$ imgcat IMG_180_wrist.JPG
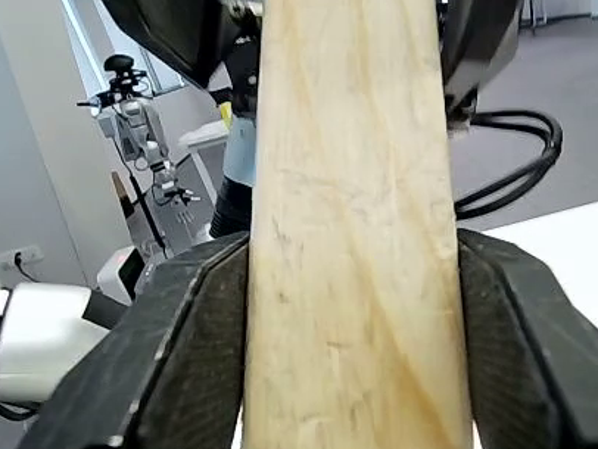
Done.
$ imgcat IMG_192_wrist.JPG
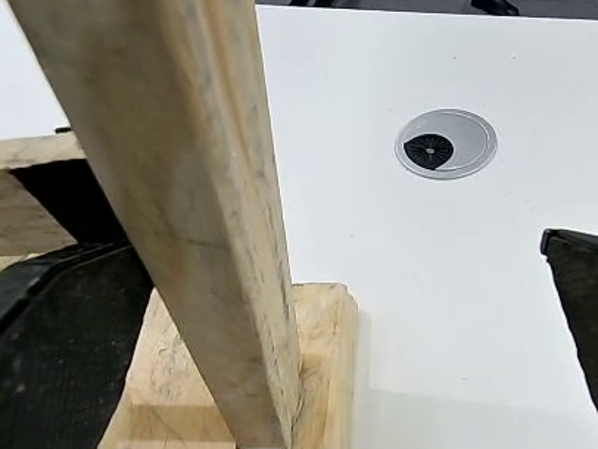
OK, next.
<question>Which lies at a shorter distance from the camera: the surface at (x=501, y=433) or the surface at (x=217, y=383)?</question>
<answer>Looks like the surface at (x=217, y=383).</answer>
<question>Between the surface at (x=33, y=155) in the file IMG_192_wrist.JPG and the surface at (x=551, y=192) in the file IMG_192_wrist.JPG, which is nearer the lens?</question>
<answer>The surface at (x=33, y=155) in the file IMG_192_wrist.JPG is closest.</answer>
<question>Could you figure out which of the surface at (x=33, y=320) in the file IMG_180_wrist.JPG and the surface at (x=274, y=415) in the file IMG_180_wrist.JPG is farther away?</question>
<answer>The surface at (x=33, y=320) in the file IMG_180_wrist.JPG is the more distant one.</answer>
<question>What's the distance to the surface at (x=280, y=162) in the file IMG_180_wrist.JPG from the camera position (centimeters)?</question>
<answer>Depth: 9.2 cm.</answer>
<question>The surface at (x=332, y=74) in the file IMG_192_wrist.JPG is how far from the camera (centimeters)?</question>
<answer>Approximately 32.2 cm.</answer>
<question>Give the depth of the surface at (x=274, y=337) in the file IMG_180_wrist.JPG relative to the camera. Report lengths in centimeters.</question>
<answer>It's roughly 8.1 cm from the lens.</answer>
